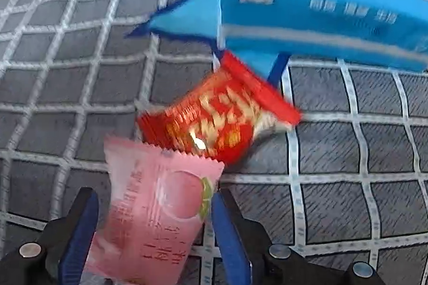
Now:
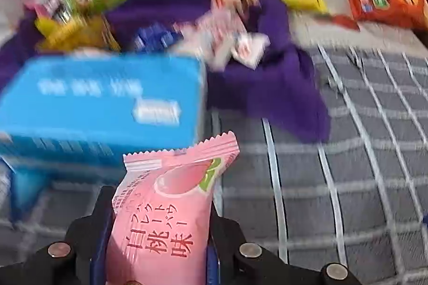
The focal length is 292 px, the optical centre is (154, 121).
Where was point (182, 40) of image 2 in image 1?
out of view
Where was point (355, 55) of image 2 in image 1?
out of view
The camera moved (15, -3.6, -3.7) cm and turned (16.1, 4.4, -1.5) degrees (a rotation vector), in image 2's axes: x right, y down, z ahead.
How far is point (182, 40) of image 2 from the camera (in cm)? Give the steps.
Match in image 1: out of view, so can't triangulate
Depth by eye ≈ 28.3 cm
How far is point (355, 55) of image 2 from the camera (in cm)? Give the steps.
Match in image 1: out of view, so can't triangulate
Depth by eye ≈ 27.1 cm
